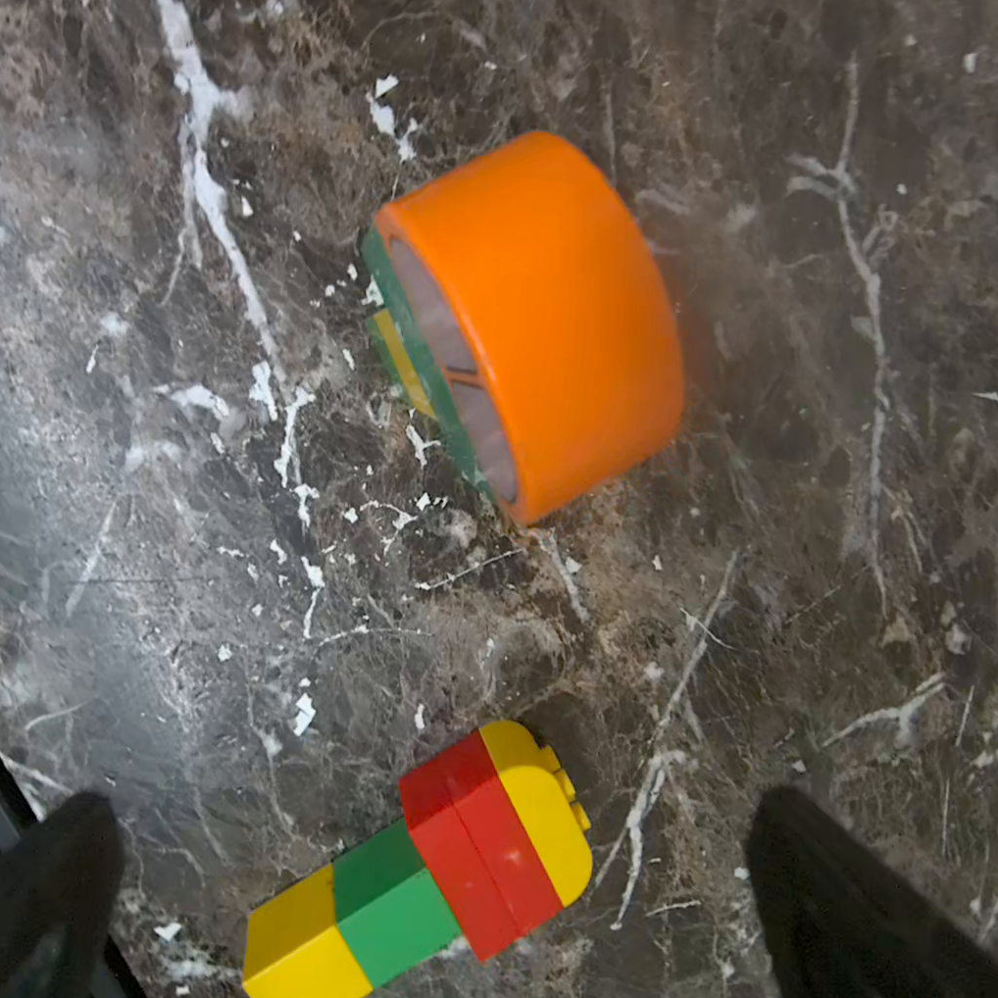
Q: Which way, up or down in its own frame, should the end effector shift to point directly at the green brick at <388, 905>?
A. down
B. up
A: A
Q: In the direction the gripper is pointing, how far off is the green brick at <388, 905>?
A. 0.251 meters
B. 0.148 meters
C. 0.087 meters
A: C
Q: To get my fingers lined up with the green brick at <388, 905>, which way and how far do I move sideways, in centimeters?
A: 1.9 centimeters left
